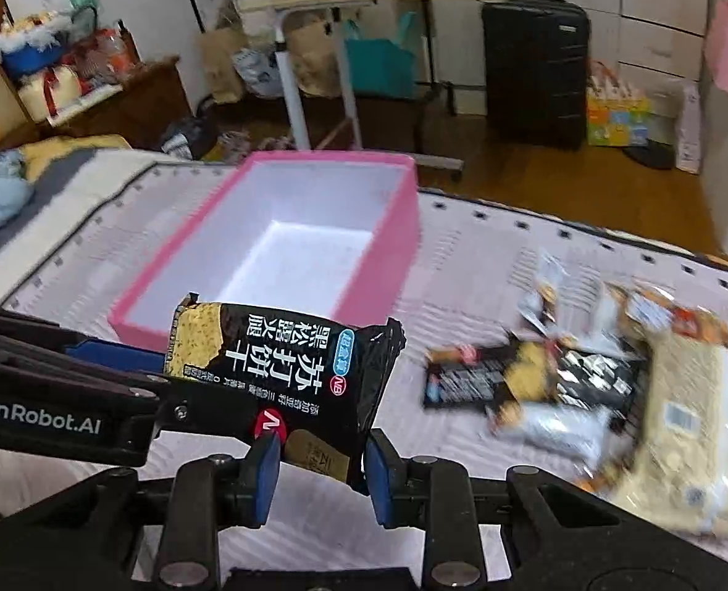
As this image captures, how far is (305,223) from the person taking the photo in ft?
1.961

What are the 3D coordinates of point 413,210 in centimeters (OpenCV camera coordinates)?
(5.4, -9.2, 49.1)

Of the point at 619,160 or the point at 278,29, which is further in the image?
the point at 619,160

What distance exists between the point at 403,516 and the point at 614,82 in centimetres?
181.5

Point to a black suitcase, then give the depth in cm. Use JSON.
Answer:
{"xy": [533, 65], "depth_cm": 132.2}

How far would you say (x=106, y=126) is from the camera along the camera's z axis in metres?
1.103

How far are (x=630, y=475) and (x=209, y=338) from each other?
294 mm

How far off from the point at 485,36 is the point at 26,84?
1435 mm

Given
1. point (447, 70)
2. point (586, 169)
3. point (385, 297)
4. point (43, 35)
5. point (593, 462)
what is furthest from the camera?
point (447, 70)

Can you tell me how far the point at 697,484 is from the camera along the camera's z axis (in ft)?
0.775

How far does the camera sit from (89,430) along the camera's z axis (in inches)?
3.79

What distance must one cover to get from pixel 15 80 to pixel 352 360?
149.2 cm

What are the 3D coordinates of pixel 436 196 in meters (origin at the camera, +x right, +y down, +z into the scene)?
(0.100, -0.136, 0.616)

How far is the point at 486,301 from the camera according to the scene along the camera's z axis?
0.461m

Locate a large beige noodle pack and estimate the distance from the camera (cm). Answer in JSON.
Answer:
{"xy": [696, 435], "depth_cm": 26.1}

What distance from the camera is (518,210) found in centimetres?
57.9

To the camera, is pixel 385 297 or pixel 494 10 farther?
pixel 494 10

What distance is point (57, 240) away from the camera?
69.7cm

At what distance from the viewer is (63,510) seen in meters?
0.066
